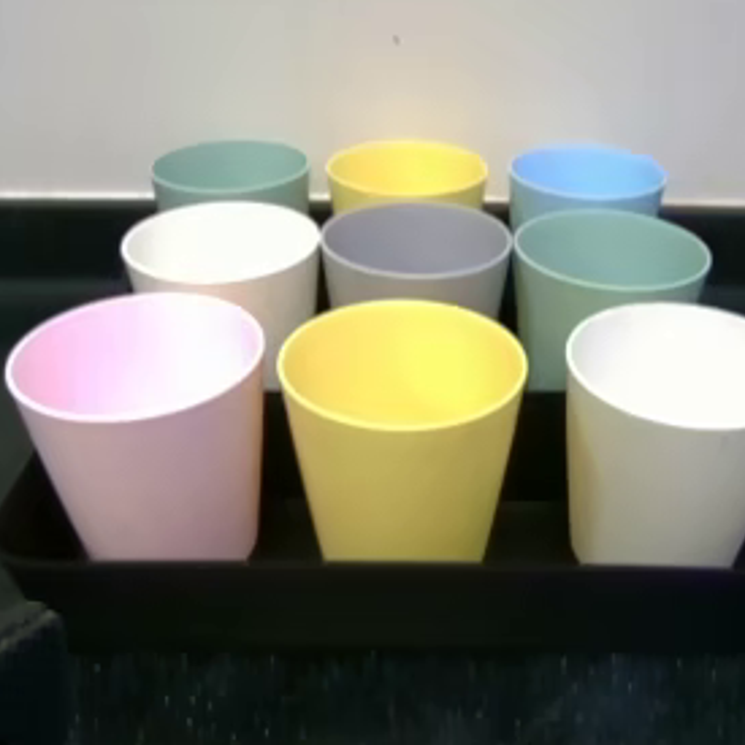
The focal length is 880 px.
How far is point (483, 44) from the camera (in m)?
0.436
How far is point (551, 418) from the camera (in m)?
0.320
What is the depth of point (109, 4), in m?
0.421
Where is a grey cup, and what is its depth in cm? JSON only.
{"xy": [407, 250], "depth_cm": 37.7}
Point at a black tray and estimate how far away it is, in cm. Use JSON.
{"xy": [521, 602], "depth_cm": 26.8}
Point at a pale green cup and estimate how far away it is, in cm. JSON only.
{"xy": [600, 258], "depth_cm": 36.9}
